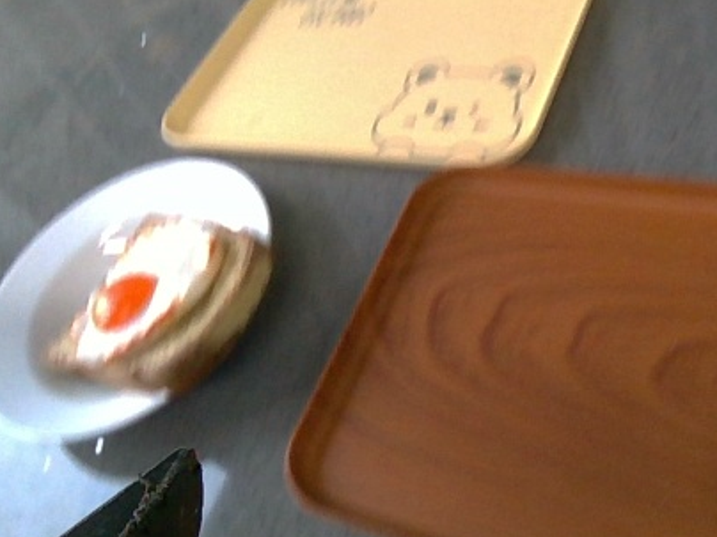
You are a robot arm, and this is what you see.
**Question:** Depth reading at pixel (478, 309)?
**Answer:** Around 14.5 inches

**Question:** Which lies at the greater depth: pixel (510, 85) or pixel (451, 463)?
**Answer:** Pixel (510, 85)

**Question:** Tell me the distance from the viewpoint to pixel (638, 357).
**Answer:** Around 12.6 inches

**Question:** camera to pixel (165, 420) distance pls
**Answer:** Around 16.0 inches

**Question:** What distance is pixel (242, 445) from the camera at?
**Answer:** Around 14.8 inches

